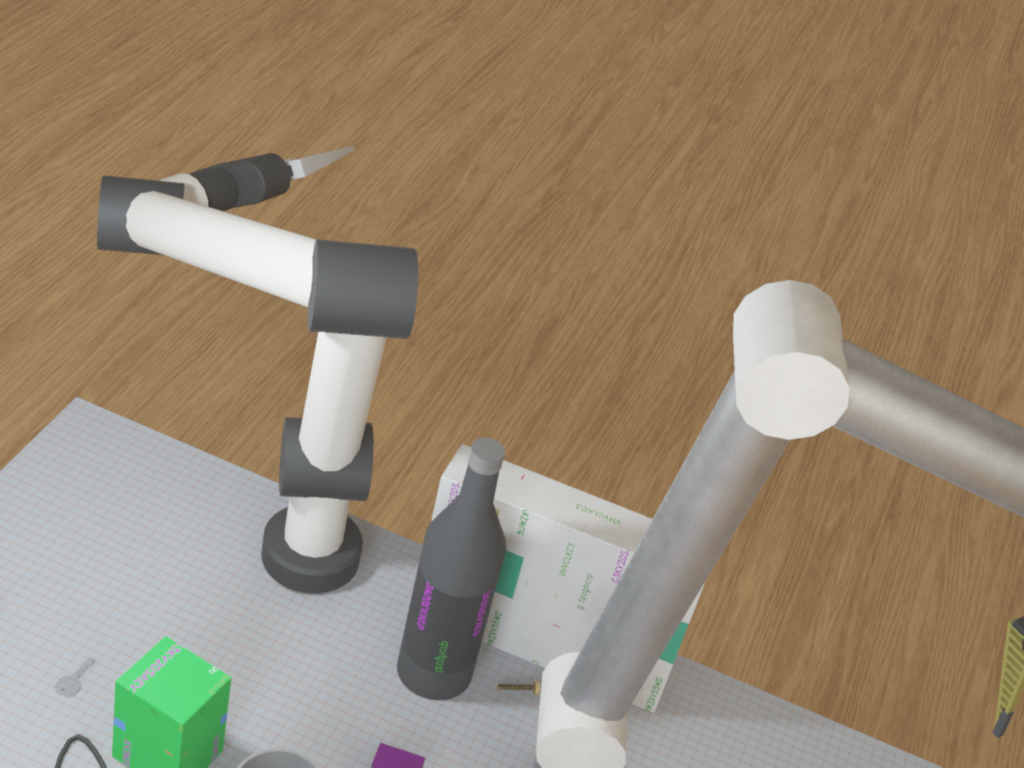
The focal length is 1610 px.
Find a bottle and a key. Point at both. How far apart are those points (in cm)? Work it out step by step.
Bottle: at (455, 583), depth ≈ 146.1 cm
Key: at (72, 681), depth ≈ 150.0 cm
Difference in the image plane ≈ 37.2 cm
Depth difference = 150.0 - 146.1 = 3.9 cm
Total distance = √(difference in the image plane² + depth difference²) = √(37.2² + 3.9²) = 37.4 cm
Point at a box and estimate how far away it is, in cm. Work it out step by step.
Location: (170, 710)
Edge pixels: (114, 700), (227, 705)
Apparent size = √((227 - 114)² + (705 - 700)²) = 113 px
Physical size ≈ 9.7 cm
Distance = focal length × physical size / apparent size = 1610 × 9.7 / 113 = 138.2 cm
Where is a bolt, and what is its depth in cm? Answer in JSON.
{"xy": [521, 687], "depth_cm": 158.7}
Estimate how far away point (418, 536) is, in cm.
266.6
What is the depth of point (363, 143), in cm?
355.0
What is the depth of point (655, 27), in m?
4.248
